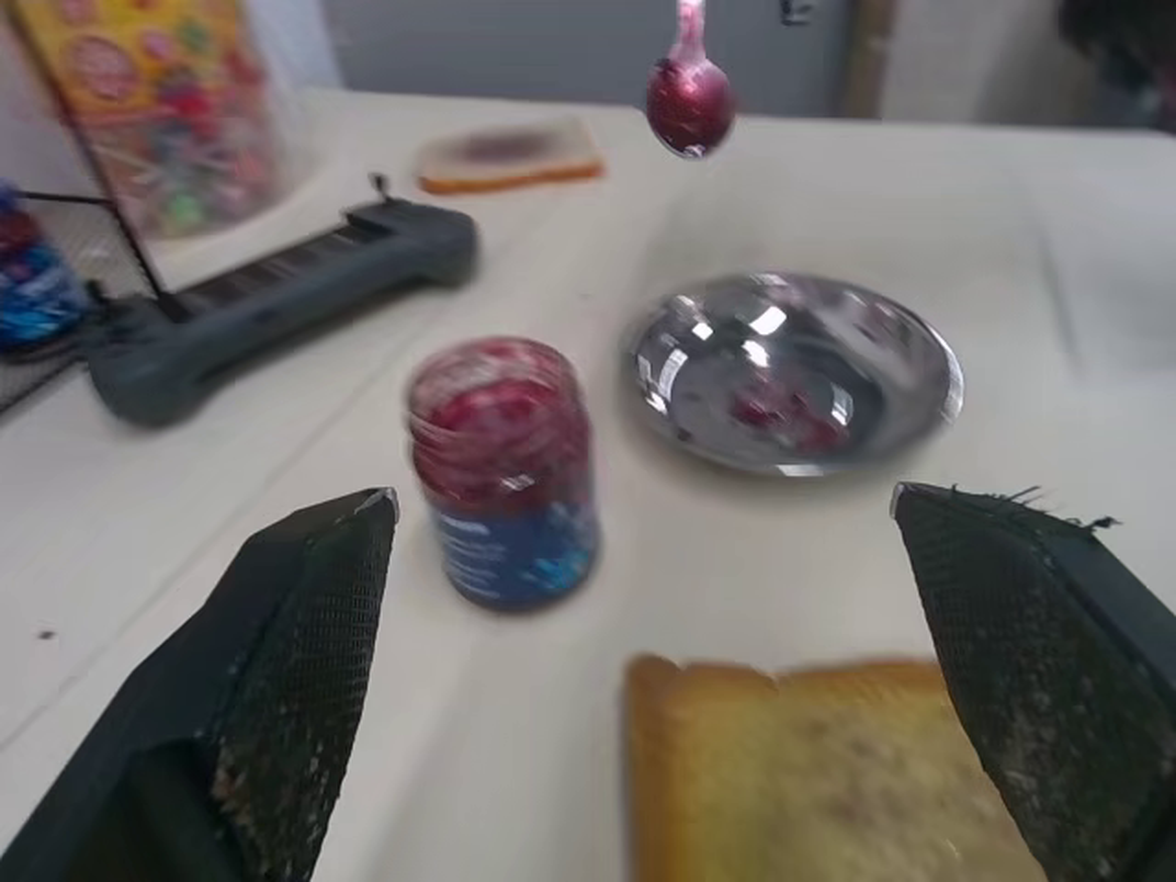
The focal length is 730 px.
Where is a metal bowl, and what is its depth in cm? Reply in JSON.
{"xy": [774, 372], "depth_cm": 34.0}
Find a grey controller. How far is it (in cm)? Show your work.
Pixel: (157, 366)
Opposite edges: (92, 381), (477, 234)
Size in pixels = sqrt((477 - 92)^2 + (381 - 234)^2) = 412 px
Actual size: about 21.0 cm
Depth = focal length * actual size / size in pixels = 730 * 21.0 / 412 = 37.2 cm
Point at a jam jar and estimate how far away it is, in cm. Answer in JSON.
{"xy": [500, 427], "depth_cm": 21.0}
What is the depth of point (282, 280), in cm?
39.7
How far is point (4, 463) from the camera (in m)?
0.339
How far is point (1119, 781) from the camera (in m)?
0.061
